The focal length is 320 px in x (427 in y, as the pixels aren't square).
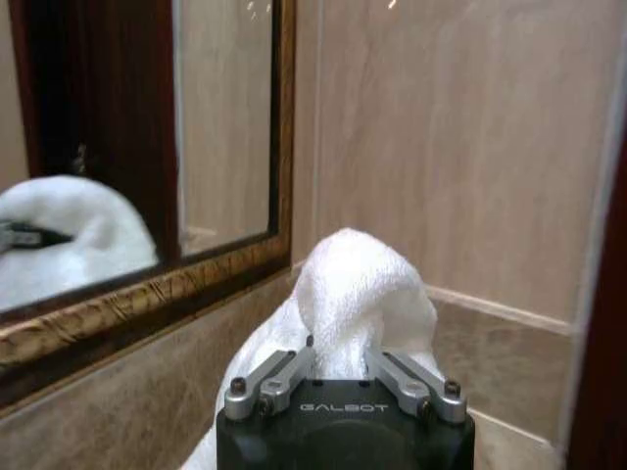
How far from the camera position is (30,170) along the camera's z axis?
104.6cm

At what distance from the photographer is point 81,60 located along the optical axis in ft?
3.551

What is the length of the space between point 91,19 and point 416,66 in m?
1.090

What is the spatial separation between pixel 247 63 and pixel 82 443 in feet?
1.784

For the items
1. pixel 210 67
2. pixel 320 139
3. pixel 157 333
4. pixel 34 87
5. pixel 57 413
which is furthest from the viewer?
pixel 34 87

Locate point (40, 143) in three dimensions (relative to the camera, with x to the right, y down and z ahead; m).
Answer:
(-0.913, -0.233, 1.051)

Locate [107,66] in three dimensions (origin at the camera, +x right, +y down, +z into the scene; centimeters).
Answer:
(-66.5, -40.7, 100.7)

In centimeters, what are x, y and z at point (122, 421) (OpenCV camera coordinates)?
(-17.6, 12.5, 28.7)

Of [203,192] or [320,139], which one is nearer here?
[320,139]

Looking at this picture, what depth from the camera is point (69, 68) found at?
108.7 cm

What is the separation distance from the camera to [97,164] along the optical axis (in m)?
1.094

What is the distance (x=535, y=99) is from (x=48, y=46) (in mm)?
1363

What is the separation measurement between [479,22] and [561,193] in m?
0.203

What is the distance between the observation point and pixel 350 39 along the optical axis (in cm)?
53.0

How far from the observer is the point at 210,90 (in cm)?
68.3

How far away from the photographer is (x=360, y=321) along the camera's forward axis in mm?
178

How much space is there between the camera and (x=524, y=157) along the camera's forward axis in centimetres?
42.2

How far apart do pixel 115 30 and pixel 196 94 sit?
0.498m

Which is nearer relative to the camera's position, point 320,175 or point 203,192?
point 320,175

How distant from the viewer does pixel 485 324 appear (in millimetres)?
451

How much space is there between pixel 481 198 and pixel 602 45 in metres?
0.181

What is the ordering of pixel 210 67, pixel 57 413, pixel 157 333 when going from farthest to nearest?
1. pixel 210 67
2. pixel 157 333
3. pixel 57 413

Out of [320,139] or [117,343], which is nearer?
[117,343]
